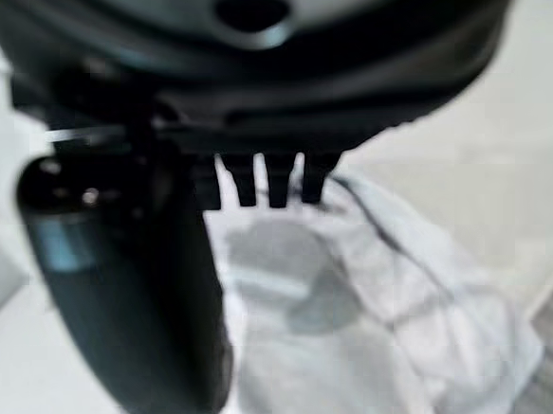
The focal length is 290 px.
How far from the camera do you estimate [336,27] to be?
45mm

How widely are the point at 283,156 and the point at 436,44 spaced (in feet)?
0.247

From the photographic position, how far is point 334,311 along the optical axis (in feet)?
0.590

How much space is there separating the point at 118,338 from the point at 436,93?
0.267ft

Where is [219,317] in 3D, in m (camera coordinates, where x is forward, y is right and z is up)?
(0.081, -0.016, -0.032)

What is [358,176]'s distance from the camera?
223mm

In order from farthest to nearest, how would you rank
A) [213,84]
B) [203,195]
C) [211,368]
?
[203,195] → [211,368] → [213,84]

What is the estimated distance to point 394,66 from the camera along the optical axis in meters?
0.050

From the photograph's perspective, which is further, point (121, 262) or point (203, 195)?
point (203, 195)

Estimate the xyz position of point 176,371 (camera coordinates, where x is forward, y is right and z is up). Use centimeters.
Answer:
(6.9, -2.5, -4.1)

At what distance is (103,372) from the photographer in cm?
6.3

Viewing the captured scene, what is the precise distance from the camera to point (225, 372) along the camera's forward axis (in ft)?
0.281

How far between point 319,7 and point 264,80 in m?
0.013

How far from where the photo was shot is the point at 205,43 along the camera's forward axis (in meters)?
0.045

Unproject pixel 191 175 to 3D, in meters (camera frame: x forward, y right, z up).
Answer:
(0.074, -0.022, 0.008)

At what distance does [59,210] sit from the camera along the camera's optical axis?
0.162 ft

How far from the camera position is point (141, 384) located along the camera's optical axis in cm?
6.7

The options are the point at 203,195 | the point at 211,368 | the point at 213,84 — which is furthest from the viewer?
the point at 203,195

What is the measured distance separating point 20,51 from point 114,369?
2.54 inches

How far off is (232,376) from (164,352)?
1.70 inches

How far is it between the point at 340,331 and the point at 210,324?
0.411 feet

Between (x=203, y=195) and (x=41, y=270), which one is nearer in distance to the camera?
(x=41, y=270)
